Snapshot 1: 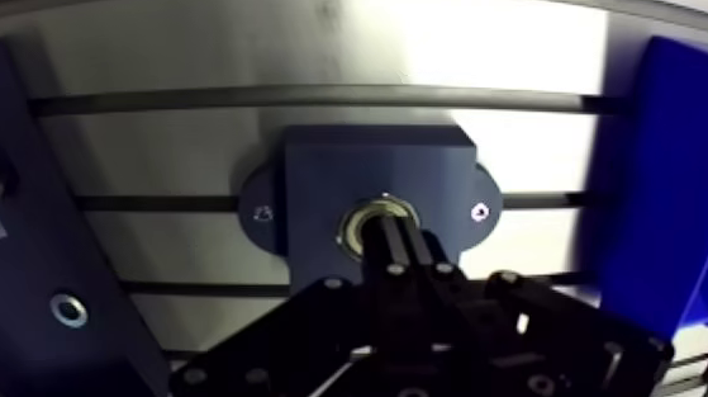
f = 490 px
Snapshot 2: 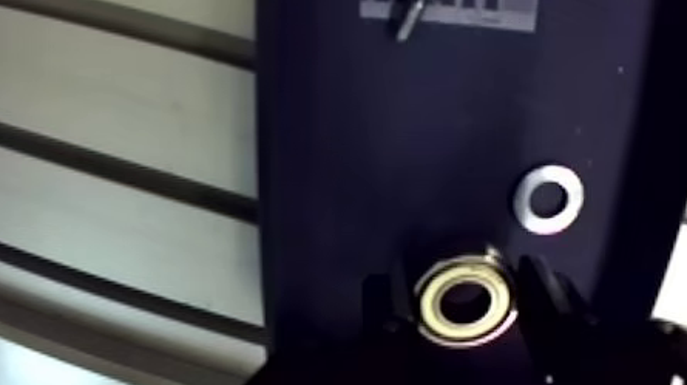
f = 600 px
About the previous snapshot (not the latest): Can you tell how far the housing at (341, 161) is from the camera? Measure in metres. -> It's roughly 0.184 meters from the lens.
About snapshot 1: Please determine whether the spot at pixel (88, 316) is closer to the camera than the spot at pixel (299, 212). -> no
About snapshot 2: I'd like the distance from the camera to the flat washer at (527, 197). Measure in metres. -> Looks like 0.180 meters.
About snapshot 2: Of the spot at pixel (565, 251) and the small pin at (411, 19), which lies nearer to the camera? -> Pretty sure it's the small pin at (411, 19).
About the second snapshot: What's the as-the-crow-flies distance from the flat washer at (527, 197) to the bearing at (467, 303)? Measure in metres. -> Just about 0.038 meters.
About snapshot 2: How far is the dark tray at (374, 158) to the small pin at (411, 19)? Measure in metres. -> Estimated: 0.044 meters.
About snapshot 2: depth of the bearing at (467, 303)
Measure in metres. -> Somewhere near 0.176 meters.
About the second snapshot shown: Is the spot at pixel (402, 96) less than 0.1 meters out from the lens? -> no
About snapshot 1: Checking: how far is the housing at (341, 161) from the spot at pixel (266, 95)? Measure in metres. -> Around 0.046 meters.
